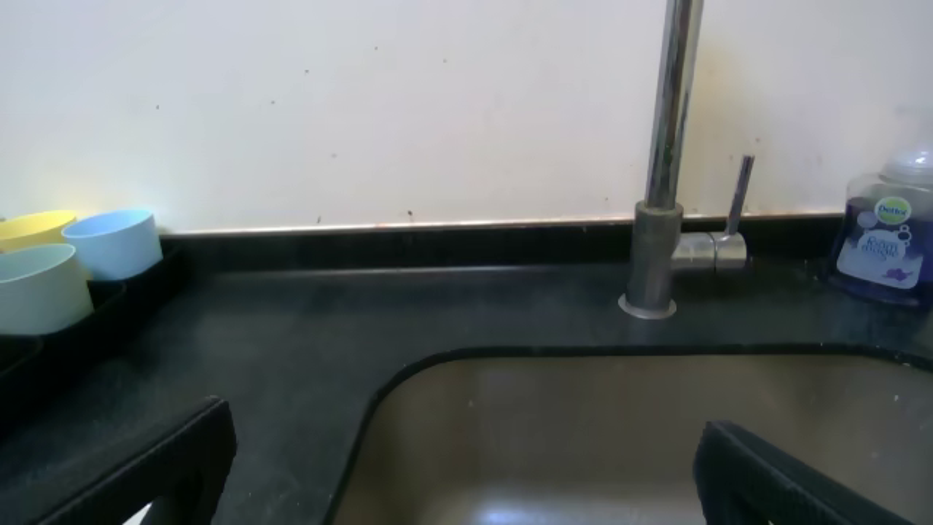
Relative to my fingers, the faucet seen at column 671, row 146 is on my right.
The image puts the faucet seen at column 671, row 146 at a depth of 360 mm.
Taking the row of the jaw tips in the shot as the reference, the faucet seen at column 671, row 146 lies above it.
